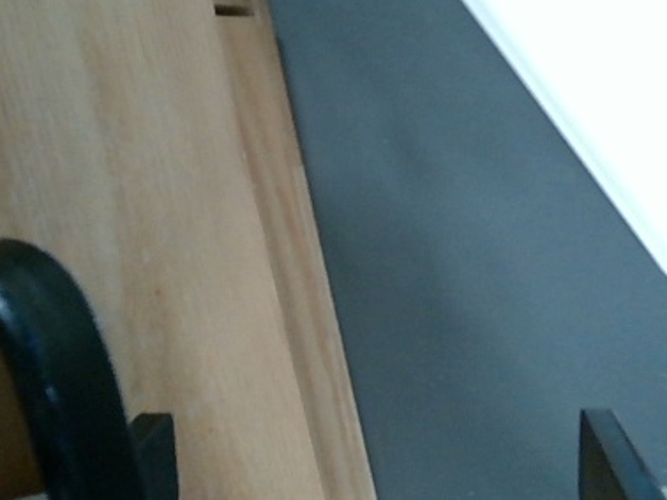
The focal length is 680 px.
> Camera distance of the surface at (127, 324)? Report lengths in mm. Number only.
179
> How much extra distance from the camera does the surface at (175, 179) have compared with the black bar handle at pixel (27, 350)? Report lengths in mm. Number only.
95
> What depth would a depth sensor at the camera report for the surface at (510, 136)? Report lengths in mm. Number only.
339
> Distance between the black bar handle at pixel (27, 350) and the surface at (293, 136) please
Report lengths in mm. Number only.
298
